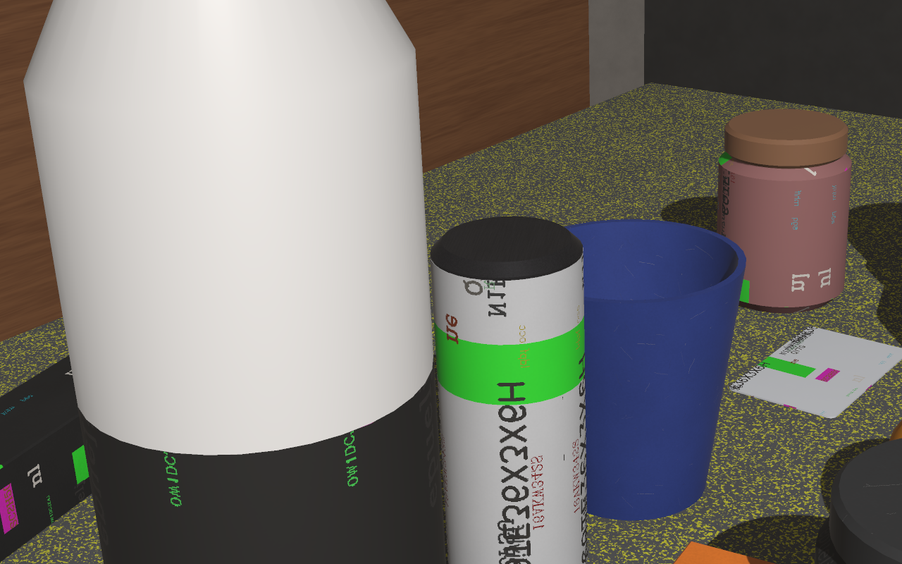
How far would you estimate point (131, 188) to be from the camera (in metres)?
0.288

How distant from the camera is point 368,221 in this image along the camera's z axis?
0.304 metres

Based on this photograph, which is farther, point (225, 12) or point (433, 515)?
point (433, 515)

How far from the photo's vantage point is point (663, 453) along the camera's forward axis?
0.547m

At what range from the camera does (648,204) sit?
913 mm

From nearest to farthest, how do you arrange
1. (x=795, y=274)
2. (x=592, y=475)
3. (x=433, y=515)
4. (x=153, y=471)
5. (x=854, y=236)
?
(x=153, y=471)
(x=433, y=515)
(x=592, y=475)
(x=795, y=274)
(x=854, y=236)

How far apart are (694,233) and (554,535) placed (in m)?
0.149

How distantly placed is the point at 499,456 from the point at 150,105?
242mm

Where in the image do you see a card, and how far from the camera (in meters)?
(819, 371), 0.675 meters

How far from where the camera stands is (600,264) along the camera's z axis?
59.7cm

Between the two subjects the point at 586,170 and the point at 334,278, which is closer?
the point at 334,278

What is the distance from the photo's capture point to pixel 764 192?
715 mm

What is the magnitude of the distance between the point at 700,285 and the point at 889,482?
0.648 feet

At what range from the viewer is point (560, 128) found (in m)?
1.086

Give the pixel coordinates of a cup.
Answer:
(654,360)

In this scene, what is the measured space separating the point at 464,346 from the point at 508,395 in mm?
23

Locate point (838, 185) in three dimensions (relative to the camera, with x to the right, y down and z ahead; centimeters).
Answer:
(19.8, -4.9, 71.8)

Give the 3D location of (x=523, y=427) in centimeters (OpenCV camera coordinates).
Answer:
(2.5, 5.0, 48.4)

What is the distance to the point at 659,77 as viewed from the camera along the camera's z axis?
7.246 ft
